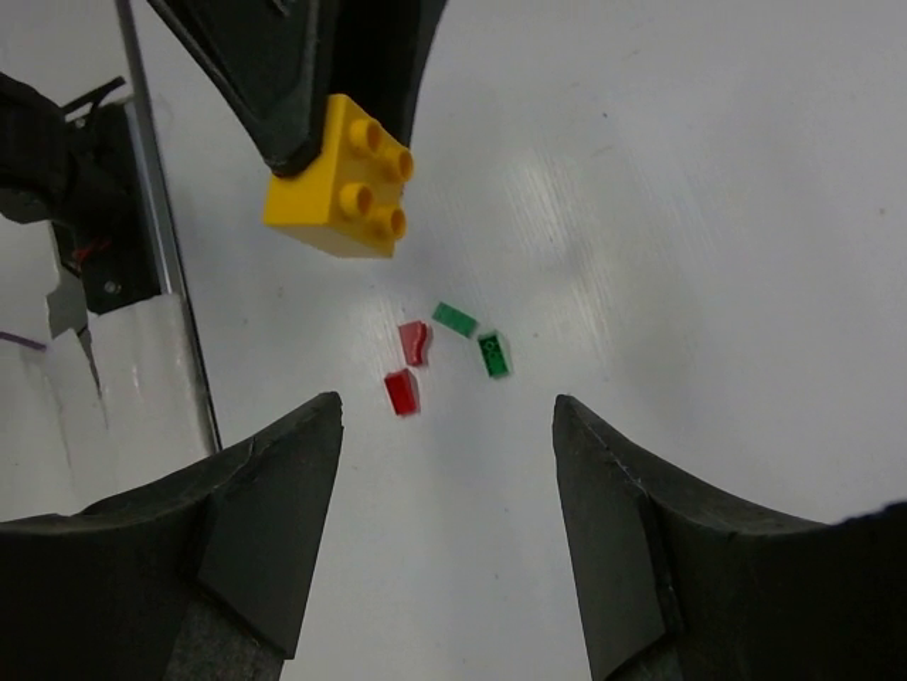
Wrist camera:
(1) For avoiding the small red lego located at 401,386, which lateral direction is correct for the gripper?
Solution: right
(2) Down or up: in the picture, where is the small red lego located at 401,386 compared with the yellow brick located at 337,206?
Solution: down
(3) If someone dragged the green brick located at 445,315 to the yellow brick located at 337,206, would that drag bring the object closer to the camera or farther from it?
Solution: closer
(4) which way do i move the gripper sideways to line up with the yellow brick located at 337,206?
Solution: left
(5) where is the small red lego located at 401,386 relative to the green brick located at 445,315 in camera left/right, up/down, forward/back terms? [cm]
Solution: left: 3.4 centimetres, down: 5.6 centimetres, back: 1.0 centimetres
